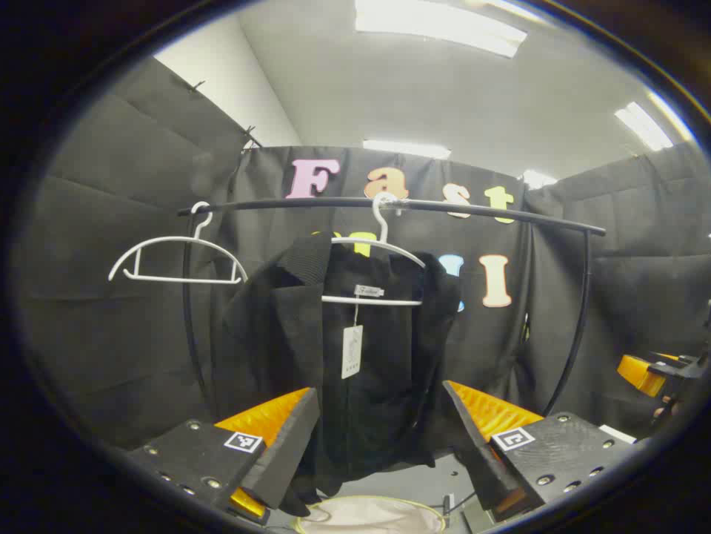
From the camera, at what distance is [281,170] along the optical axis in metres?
1.31

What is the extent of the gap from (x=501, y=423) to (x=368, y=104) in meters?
3.01

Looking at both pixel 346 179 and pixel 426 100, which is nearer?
pixel 346 179

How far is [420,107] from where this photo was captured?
196.8cm

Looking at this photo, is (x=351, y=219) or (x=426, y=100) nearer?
(x=351, y=219)

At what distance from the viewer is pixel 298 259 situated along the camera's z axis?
247 millimetres

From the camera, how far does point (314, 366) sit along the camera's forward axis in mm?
206

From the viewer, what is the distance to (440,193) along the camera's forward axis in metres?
1.11

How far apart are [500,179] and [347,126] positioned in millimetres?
2342

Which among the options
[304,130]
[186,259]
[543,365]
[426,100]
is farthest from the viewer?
[304,130]

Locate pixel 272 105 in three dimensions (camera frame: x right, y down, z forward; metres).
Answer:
(-0.986, -2.053, 1.953)

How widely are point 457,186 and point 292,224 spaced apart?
0.90m

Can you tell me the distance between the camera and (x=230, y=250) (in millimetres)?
1198

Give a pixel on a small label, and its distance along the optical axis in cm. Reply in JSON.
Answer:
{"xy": [369, 291], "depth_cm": 36.8}

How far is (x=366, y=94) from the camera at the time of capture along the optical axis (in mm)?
1941

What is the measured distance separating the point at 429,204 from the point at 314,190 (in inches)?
42.36

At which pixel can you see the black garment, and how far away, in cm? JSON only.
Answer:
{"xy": [376, 371], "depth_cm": 39.8}

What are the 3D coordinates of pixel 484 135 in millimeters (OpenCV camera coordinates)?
(1451, -1753, 2031)

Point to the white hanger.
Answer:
[376,259]

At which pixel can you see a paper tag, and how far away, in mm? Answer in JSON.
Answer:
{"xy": [352, 351], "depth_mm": 338}

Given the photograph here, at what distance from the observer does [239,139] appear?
1.28 metres
